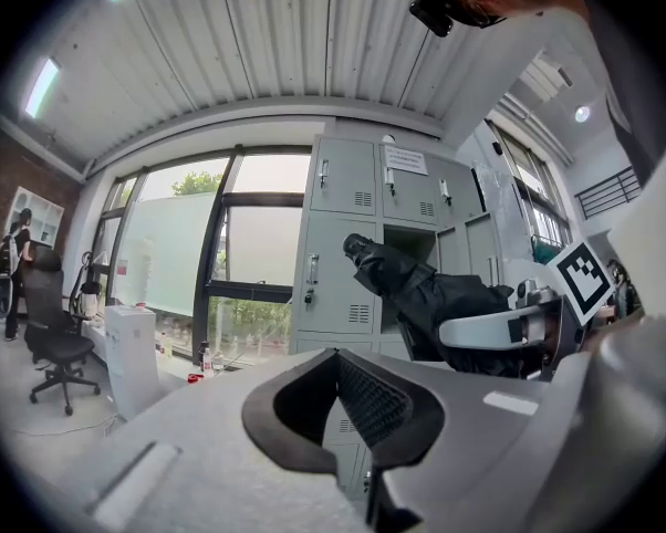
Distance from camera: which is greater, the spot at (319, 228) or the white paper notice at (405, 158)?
The white paper notice at (405, 158).
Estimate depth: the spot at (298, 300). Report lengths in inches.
22.3 inches.
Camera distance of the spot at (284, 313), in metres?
1.322 metres.
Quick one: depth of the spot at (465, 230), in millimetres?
507 millimetres.
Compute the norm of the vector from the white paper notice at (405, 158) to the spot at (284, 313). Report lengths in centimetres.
134.5 centimetres.
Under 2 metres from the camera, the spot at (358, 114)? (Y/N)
Y.
